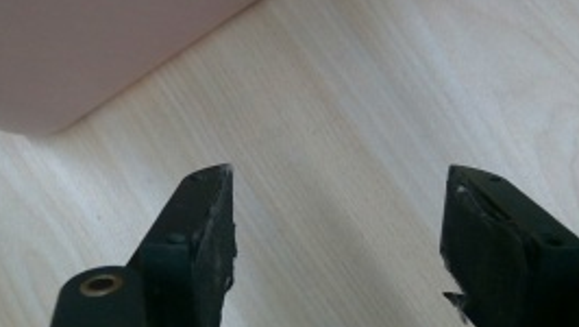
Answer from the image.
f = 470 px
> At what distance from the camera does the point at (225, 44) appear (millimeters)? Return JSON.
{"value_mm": 182}
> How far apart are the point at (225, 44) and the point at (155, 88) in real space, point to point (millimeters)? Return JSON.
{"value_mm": 31}
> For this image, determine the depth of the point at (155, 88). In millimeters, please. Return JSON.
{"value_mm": 180}
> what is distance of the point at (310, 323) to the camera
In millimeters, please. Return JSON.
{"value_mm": 165}
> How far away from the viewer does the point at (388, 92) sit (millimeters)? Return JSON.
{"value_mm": 178}
